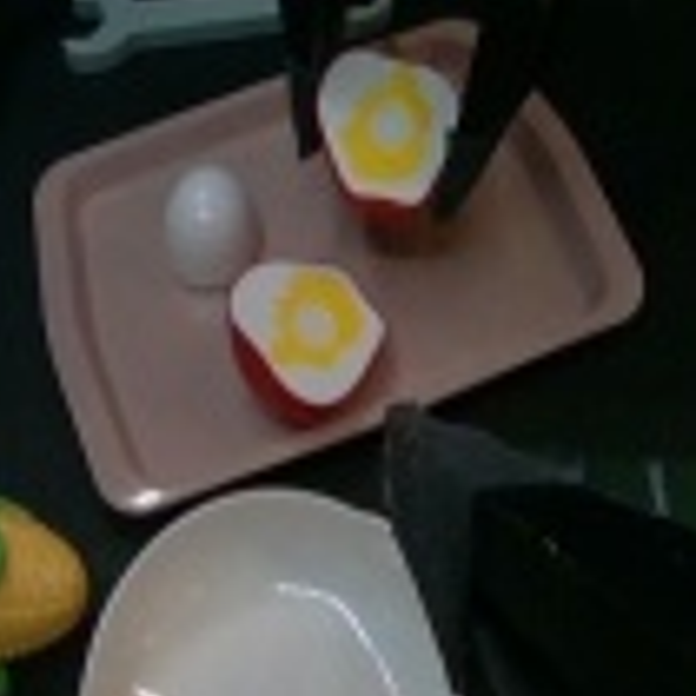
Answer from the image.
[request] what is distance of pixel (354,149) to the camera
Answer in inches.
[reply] 16.4 in
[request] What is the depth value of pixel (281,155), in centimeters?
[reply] 46.9 cm
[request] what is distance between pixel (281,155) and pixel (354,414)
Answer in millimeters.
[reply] 118 mm
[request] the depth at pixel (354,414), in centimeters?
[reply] 39.2 cm
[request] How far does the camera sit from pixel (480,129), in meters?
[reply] 0.366 m
